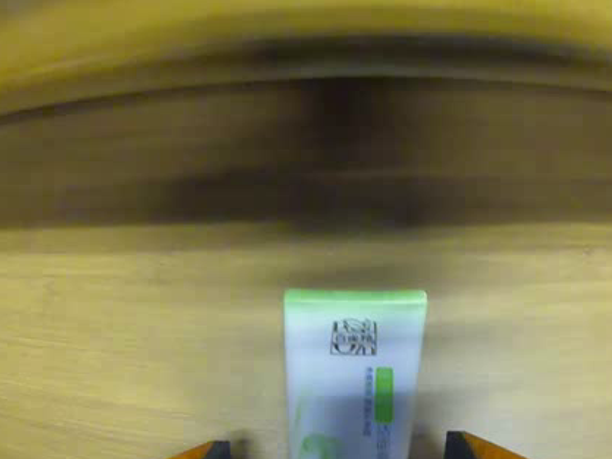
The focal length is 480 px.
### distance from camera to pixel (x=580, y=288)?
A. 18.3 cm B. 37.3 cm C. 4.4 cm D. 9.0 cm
A. 18.3 cm

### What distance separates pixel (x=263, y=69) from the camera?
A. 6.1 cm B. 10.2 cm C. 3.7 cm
B. 10.2 cm

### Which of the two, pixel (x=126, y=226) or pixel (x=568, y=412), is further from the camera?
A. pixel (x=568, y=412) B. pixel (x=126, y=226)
B. pixel (x=126, y=226)

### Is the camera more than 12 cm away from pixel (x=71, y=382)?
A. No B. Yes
B. Yes

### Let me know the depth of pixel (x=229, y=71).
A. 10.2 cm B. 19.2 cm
A. 10.2 cm

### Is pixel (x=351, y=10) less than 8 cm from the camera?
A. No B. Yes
A. No

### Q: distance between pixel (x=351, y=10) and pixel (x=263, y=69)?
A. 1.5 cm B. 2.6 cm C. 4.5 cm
B. 2.6 cm

